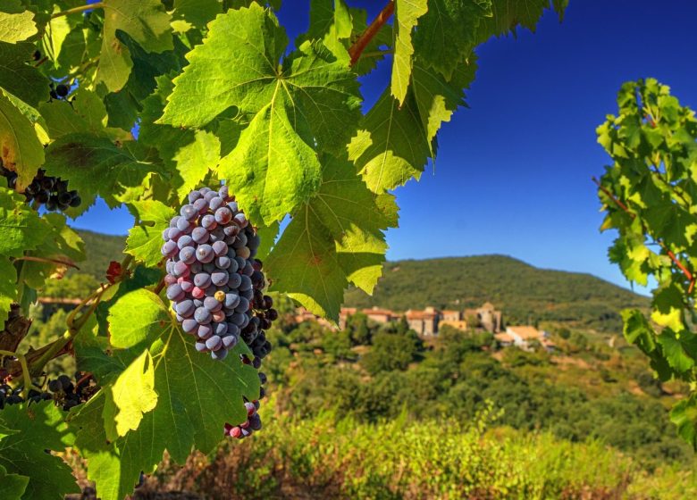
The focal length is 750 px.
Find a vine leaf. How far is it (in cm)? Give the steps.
Pixel: (272, 107)
Opposite edges: (225, 14), (307, 196)
Span in pixels = √((307 - 225)² + (196 - 14)²) = 200 px
True span ≈ 18.7 cm
Depth = focal length · true span / span in pixels = 750 · 18.7 / 200 = 70.1 cm
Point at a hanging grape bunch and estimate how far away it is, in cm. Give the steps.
Pixel: (217, 275)
Opposite edges: (196, 191), (255, 366)
Span in pixels = √((255 - 196)² + (366 - 191)²) = 185 px
True span ≈ 17.3 cm
Depth = focal length · true span / span in pixels = 750 · 17.3 / 185 = 70.1 cm
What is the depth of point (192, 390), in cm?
70.9
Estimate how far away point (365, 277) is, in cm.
71.2
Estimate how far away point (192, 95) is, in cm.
69.7
